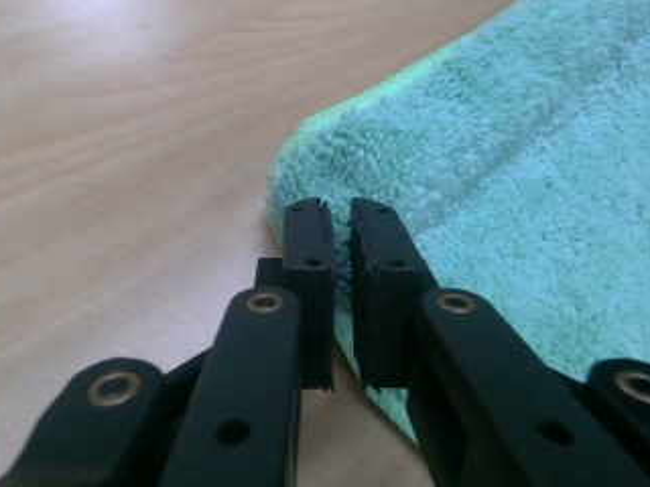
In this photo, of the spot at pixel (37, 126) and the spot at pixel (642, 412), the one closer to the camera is the spot at pixel (642, 412).
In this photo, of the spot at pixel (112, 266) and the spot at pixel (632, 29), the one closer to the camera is the spot at pixel (112, 266).
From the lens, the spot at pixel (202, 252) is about 118 mm away.
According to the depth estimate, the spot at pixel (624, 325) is 109 mm from the camera.
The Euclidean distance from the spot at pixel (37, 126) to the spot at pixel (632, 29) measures 211 mm.
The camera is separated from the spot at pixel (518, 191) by 127 mm.
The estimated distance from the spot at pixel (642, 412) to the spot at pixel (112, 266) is 112 mm.
